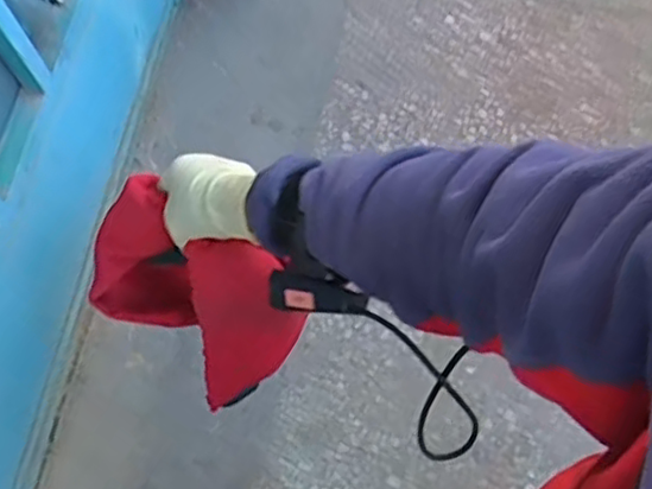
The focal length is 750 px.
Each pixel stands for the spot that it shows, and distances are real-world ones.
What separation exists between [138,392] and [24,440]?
132 mm

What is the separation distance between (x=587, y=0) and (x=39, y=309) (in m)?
0.837

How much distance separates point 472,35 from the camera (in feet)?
3.417

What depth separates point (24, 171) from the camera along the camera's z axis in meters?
0.688

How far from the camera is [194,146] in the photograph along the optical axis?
3.192 feet

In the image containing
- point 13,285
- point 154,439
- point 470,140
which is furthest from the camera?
point 470,140

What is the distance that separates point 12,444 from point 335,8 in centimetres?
68.4

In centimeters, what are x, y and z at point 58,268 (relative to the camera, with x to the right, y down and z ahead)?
(-27.8, 2.5, 79.3)

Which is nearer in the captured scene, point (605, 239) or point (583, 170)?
point (605, 239)

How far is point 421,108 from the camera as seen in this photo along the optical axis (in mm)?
992

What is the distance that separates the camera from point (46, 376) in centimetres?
80.7

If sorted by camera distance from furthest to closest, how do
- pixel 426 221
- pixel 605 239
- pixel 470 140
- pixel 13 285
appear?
pixel 470 140
pixel 13 285
pixel 426 221
pixel 605 239

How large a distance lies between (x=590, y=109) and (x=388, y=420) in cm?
49.4

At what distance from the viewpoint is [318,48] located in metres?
1.031

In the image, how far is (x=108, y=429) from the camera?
0.862m

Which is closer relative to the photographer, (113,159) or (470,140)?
(113,159)

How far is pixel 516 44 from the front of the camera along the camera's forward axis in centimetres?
103.6

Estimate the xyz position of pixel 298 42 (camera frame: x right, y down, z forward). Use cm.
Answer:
(-3.7, -27.8, 102.9)

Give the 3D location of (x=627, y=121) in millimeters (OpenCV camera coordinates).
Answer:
(402, -164, 982)

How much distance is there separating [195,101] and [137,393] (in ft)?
1.254

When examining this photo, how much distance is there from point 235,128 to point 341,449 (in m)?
0.435

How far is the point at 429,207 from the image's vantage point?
407 mm

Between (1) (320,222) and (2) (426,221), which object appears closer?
(2) (426,221)
